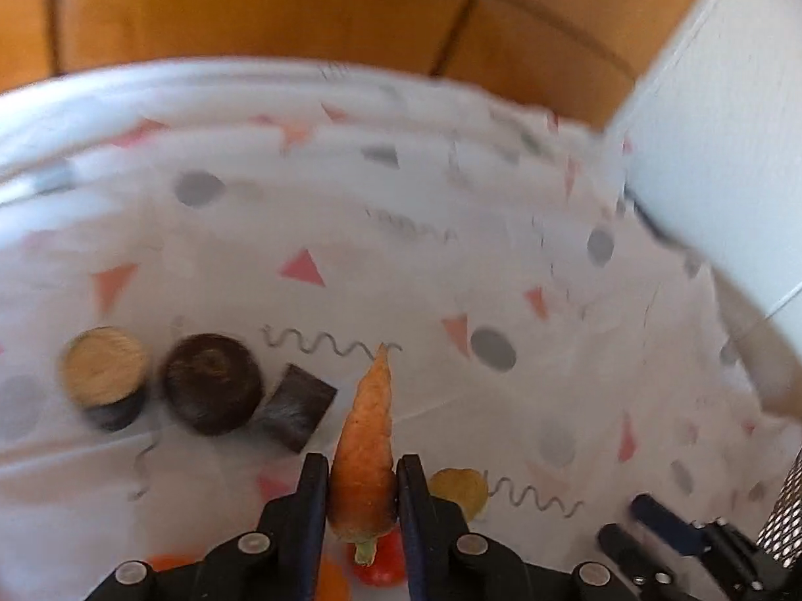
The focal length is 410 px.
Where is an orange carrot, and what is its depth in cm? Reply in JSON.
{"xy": [361, 505], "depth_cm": 10.1}
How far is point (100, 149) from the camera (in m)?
0.19
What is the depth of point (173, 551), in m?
0.13
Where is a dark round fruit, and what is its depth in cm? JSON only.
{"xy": [211, 378], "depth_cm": 14.9}
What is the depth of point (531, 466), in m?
0.20
